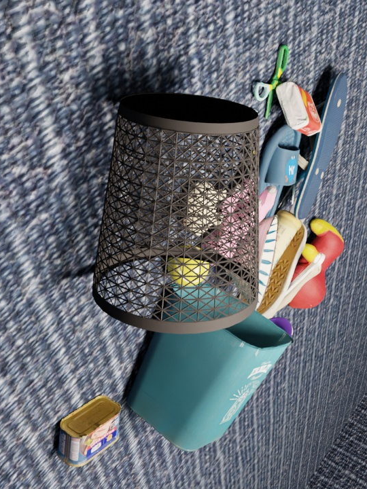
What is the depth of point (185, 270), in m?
0.951
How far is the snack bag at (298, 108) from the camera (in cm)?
107.4
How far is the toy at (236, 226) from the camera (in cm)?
105.2
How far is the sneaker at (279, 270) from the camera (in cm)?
130.8
